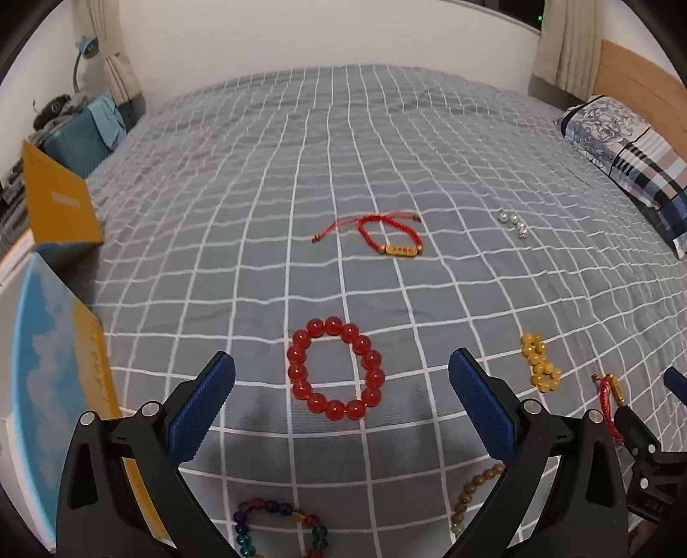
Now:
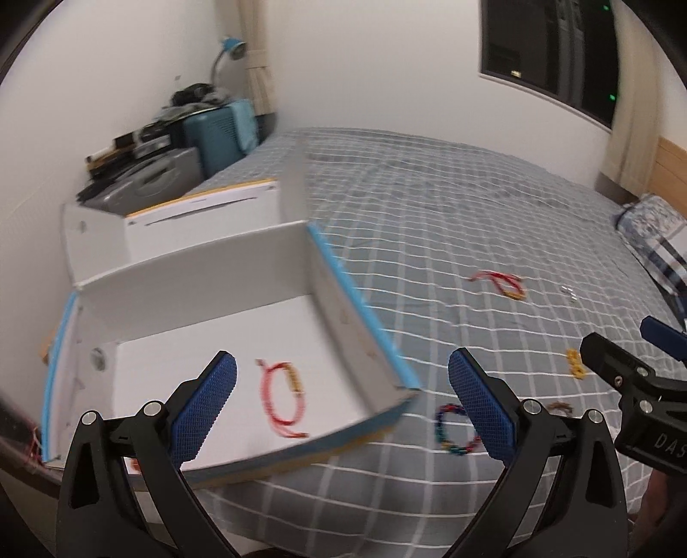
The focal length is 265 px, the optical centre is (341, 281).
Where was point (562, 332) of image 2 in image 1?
[507, 303]
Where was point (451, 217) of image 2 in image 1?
[316, 148]
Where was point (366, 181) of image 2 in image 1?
[217, 136]
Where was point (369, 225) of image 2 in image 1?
[190, 195]
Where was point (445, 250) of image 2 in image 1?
[287, 198]
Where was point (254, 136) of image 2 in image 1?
[120, 127]
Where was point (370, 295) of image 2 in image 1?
[150, 312]
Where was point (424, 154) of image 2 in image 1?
[300, 86]
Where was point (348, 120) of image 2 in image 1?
[214, 76]
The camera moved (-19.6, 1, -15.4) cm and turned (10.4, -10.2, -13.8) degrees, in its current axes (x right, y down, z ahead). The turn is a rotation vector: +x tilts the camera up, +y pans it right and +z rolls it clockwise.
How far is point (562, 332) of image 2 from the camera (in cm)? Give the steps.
Match in image 1: (507, 303)
Lens distortion: too large to triangulate
Estimated depth ≈ 32.2 cm
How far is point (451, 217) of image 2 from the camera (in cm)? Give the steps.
Match in image 1: (316, 148)
Lens distortion: too large to triangulate
Estimated depth ≈ 62.0 cm
